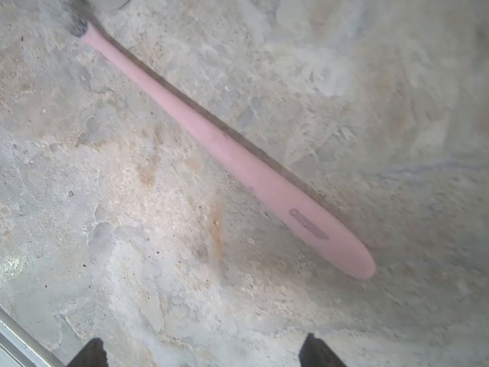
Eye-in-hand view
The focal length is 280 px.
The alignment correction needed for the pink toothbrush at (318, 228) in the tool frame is 51 millimeters to the right and 17 millimeters up.
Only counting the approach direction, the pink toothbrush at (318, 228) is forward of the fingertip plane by 44 millimeters.
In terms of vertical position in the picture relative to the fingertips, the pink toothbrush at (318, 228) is further up.
